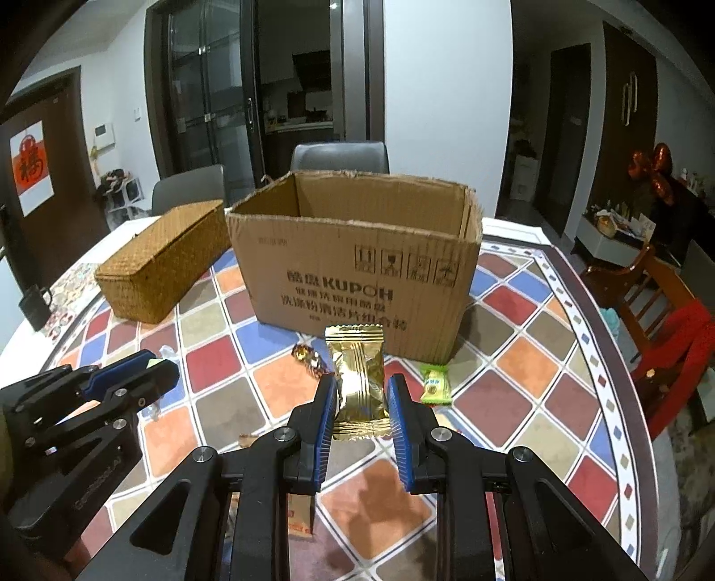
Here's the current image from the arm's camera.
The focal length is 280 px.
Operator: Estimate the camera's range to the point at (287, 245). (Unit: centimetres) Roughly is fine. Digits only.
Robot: 23
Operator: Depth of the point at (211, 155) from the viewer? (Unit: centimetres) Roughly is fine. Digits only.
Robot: 140
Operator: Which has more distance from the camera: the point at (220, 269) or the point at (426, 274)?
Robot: point at (220, 269)
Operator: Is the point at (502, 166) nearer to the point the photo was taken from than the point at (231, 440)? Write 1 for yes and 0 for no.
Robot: 0
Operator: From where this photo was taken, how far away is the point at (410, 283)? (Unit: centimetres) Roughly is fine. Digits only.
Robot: 22
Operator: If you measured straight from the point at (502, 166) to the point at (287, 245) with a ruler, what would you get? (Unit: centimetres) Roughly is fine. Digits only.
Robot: 132
